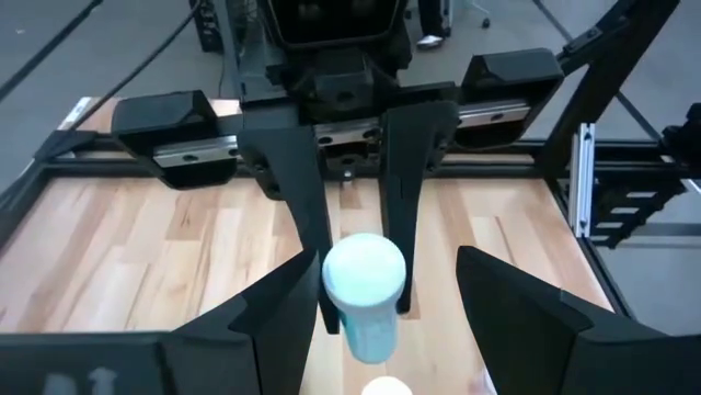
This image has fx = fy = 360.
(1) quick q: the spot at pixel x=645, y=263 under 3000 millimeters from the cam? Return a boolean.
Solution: True
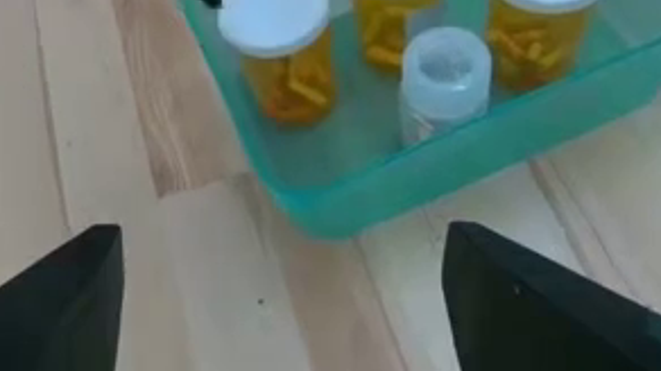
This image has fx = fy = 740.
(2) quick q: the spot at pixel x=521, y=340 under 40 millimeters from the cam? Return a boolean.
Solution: False
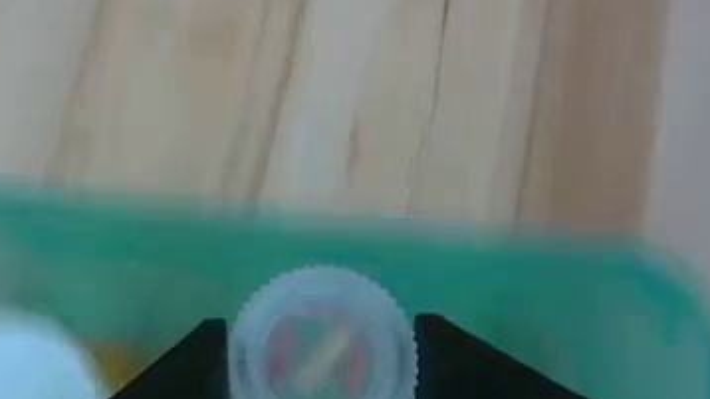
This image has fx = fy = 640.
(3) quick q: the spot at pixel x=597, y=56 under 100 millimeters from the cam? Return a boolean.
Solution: False
